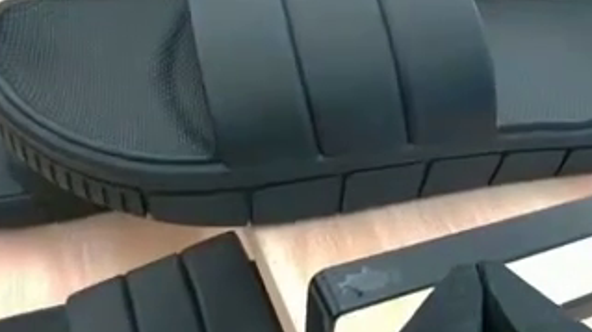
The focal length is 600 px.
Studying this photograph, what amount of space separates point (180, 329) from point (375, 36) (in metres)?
0.15

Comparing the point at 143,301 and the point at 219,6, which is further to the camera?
the point at 143,301

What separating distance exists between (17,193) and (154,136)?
22.3 centimetres

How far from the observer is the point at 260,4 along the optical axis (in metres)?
0.15

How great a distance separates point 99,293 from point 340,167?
0.16 meters

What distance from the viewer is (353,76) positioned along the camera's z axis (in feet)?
0.48

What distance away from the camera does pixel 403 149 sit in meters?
0.15

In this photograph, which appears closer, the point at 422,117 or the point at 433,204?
the point at 422,117

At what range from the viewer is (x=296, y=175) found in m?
0.15

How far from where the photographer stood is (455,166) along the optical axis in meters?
0.16

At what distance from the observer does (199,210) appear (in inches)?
6.32

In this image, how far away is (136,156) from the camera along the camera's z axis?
157 millimetres

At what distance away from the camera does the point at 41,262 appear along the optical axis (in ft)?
1.14

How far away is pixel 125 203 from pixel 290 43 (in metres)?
0.06

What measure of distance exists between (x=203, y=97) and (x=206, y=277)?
0.12m

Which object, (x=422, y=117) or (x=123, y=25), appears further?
(x=123, y=25)

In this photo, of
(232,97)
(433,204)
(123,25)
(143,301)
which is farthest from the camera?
(143,301)

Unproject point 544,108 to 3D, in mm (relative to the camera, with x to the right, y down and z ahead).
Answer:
(74, -17, 169)

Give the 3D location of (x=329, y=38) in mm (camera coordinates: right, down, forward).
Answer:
(9, -31, 147)

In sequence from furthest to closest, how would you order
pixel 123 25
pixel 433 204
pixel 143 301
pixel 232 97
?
pixel 143 301, pixel 123 25, pixel 433 204, pixel 232 97

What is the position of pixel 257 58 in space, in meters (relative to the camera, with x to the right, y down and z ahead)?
(-0.008, -0.025, 0.146)

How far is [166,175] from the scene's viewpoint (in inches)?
6.14

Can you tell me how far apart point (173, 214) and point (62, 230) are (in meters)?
0.23
